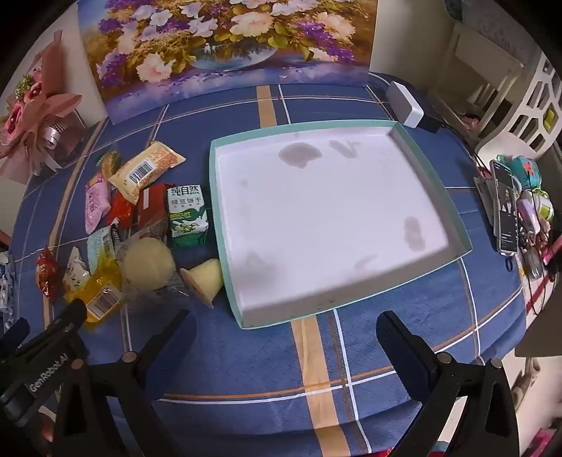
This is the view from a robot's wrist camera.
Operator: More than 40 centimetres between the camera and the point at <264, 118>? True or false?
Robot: false
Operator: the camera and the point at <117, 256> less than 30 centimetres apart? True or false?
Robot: true
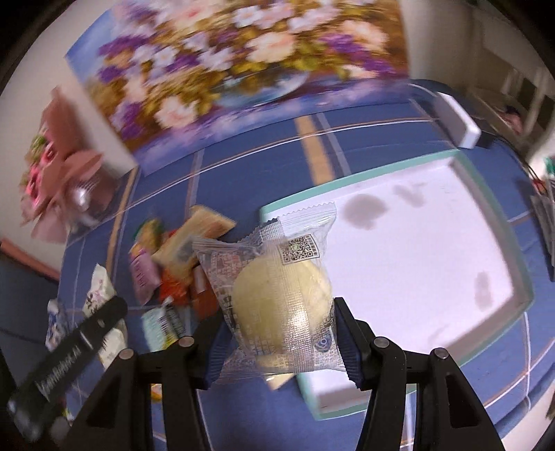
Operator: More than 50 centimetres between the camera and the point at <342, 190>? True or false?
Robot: false
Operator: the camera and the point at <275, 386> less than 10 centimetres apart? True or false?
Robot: false
